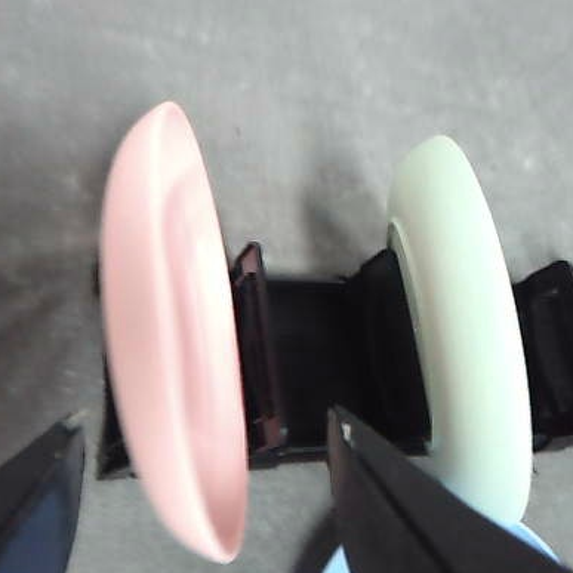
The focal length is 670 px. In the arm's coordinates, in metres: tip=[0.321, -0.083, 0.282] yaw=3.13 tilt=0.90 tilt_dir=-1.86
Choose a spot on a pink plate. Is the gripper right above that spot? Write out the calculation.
Pink plate: pixel (165, 283)
Going straight down, the gripper lands at: (48, 562)
Error right in the picture ≈ 0.012 m
Error up in the picture ≈ 0.073 m
Picture right, in the arm's axes = (cos(yaw), sin(yaw)) = (cos(3.13), sin(3.13)) = (-1.000, 0.012)
Picture up, in the arm's axes = (-sin(yaw), cos(yaw)) = (-0.012, -1.000)
Move = error right × picture right + error up × picture up = 0.012 × (-1.000, 0.012) + 0.073 × (-0.012, -1.000) = (-0.013, -0.073) m
Goal = tip + move = (0.321, -0.083) + (-0.013, -0.073) = (0.308, -0.156) m
Length of the move = √((-0.013)² + (-0.073)²) = 0.074 m
Lined up (within 0.02 m)? 0.074 ≥ 0.02, so no
